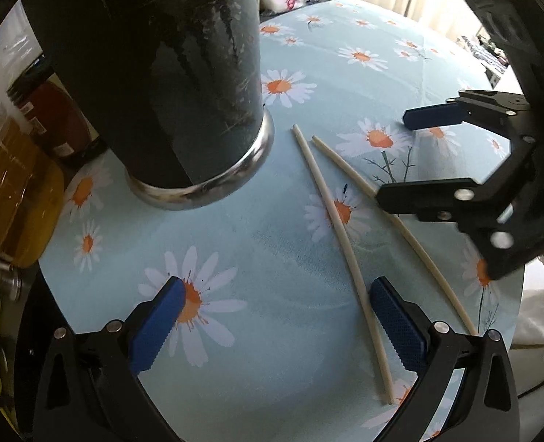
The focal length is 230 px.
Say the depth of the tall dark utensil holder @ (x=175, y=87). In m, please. 0.069 m
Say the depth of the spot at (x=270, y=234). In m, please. 0.126 m
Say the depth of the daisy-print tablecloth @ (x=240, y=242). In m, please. 0.125 m
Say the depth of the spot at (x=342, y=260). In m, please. 0.119 m
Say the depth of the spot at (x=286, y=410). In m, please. 0.088 m
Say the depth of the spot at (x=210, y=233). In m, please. 0.127 m
